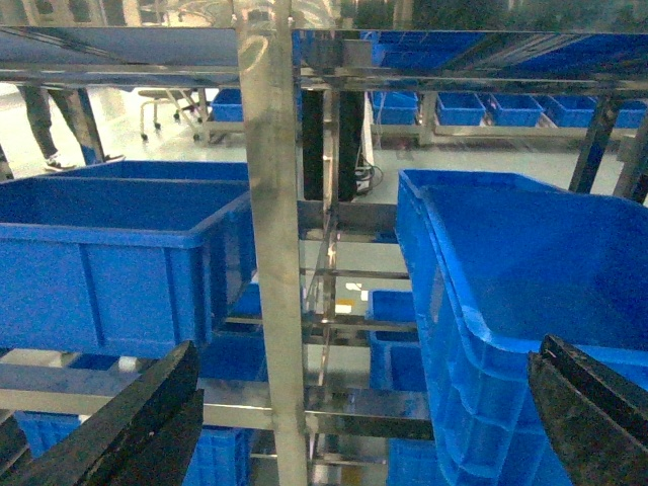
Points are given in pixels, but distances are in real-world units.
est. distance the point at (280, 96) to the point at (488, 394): 26.4cm.
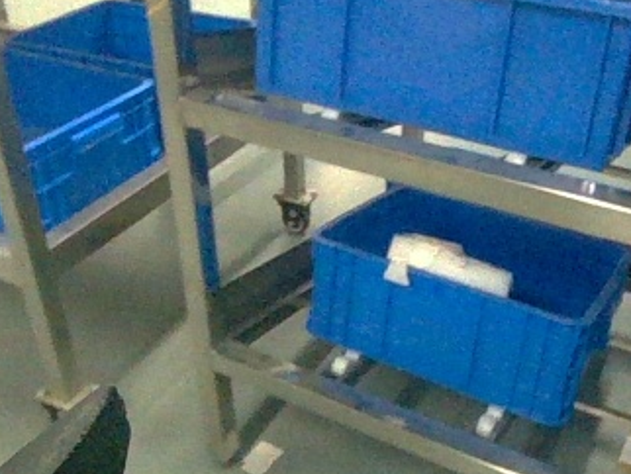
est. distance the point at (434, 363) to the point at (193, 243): 37.9cm.
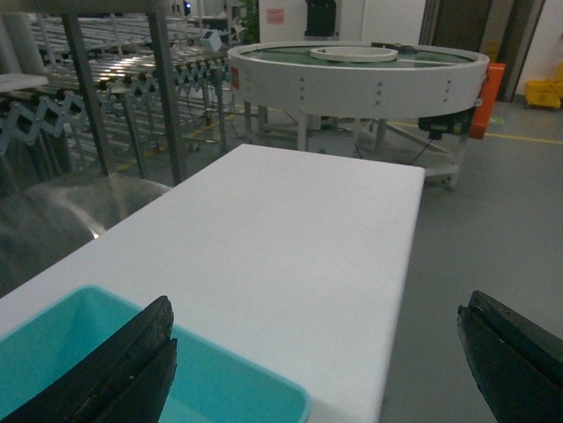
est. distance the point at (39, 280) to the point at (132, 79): 156.2cm.
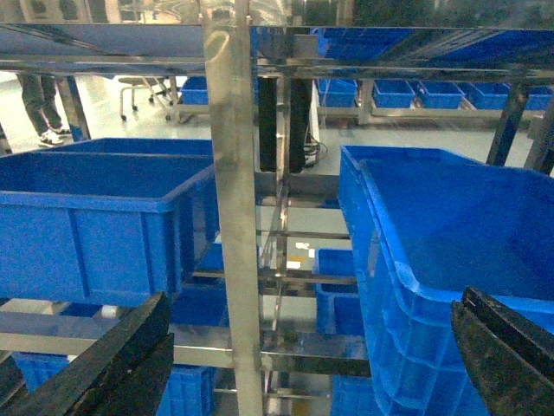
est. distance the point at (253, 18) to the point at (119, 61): 37.9cm.
